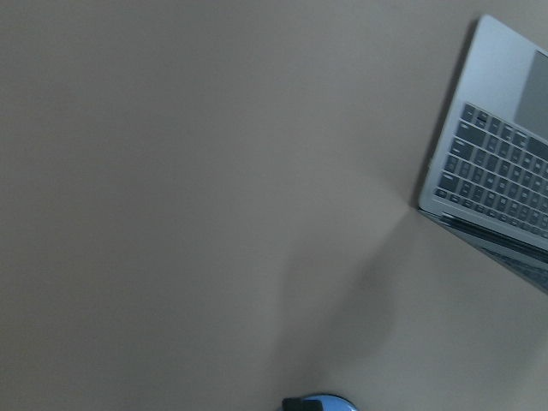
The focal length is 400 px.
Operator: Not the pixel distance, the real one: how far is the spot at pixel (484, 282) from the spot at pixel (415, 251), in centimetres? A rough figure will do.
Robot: About 11 cm, straight-line.
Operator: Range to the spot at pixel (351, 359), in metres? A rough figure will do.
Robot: 0.41 m from the camera.
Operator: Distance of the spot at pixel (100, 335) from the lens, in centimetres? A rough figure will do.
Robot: Approximately 32 cm.
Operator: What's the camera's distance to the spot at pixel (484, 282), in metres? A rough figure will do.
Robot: It's about 0.46 m away.
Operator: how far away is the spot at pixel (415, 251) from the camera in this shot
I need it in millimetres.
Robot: 422 mm or so.
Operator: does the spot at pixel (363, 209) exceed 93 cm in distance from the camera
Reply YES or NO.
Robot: NO.
